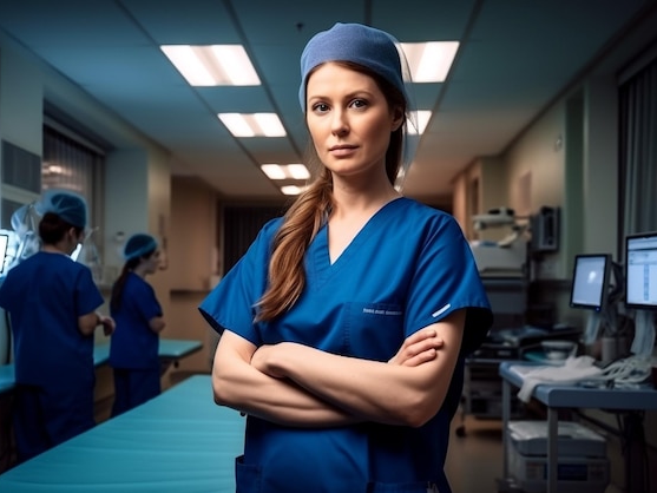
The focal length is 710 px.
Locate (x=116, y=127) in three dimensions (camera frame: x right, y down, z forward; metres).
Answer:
(-1.82, -1.01, 6.01)

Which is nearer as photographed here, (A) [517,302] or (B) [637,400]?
(B) [637,400]

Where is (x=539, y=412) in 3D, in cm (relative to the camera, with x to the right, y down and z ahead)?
(164, 129, 554)

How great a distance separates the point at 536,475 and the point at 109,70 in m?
3.57

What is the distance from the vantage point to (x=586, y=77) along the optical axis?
490 cm

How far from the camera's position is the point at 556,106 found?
18.5 feet

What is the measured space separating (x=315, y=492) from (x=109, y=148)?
6446 mm

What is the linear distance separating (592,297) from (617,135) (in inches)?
69.7

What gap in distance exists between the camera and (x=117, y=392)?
14.6ft

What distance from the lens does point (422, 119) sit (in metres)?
6.09

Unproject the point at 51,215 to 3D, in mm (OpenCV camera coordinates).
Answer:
(-1275, -144, 3224)

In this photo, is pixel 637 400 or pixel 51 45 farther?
pixel 51 45

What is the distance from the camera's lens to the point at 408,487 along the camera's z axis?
0.96 meters

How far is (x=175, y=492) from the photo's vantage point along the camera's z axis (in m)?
2.10

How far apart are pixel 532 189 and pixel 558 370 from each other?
3.80m

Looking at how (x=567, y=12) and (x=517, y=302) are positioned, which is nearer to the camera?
(x=567, y=12)

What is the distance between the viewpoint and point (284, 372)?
36.9 inches

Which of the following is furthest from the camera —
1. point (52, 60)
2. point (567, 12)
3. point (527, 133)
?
point (527, 133)

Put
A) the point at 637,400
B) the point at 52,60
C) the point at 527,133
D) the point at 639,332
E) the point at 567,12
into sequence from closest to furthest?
the point at 637,400 < the point at 639,332 < the point at 567,12 < the point at 52,60 < the point at 527,133

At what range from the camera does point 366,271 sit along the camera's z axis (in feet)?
3.30

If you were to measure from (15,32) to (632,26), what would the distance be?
3.46m

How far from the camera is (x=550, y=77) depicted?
492cm

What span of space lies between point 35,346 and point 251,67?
7.75 ft
